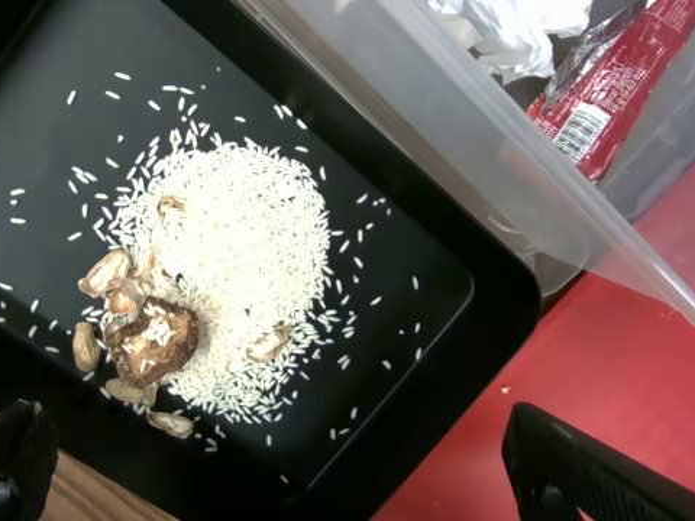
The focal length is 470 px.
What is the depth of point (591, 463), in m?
0.069
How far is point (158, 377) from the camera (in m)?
0.215
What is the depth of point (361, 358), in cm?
24.8
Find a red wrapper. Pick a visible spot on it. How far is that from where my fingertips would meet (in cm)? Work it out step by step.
Where the fingertips would meet: pixel (275, 428), depth ≈ 9.5 cm
Red wrapper: pixel (587, 109), depth ≈ 22.0 cm
Ahead = object depth - fingertip depth = 22.0 - 9.5 = 12.5 cm
Right of the fingertips ≈ 14.6 cm
Down from the fingertips ≈ -10.6 cm
Total distance = sqrt(ahead^2 + right^2 + down^2) = sqrt(12.5^2 + 14.6^2 + (-10.6)^2) = 21.9 cm
